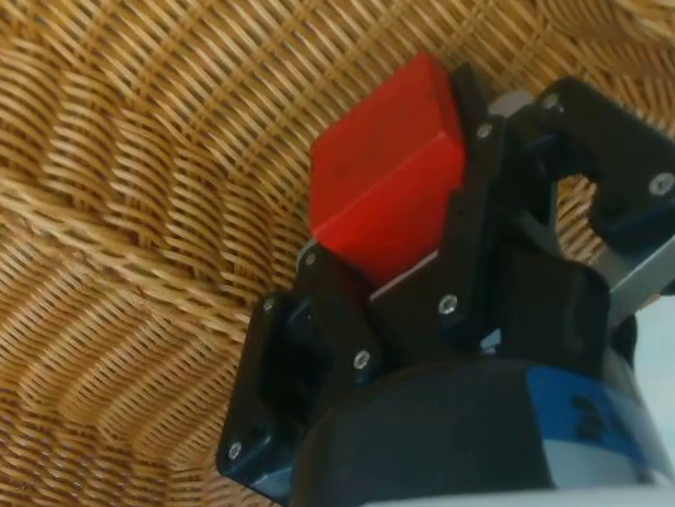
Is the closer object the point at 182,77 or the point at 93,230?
the point at 93,230

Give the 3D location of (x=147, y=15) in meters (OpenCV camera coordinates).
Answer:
(-0.066, -0.083, 0.270)

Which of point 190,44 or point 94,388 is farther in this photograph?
point 94,388

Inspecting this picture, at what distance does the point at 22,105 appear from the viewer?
262 mm

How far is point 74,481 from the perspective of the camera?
1.387 ft

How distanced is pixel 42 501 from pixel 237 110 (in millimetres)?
248

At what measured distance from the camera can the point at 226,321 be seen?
296 millimetres

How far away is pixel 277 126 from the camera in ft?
0.99

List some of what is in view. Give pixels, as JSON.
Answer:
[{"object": "cube", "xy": [389, 183]}]

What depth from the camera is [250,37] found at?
0.28 m

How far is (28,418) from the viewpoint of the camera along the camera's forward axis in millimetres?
414

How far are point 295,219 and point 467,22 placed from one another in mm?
108

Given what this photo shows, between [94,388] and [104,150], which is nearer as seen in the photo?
[104,150]

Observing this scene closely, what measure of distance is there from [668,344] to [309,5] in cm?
26.7

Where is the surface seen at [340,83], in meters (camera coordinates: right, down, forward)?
(0.001, -0.064, 0.290)

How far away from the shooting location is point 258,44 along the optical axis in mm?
279

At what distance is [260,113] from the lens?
0.976 ft

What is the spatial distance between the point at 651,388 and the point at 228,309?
268 mm
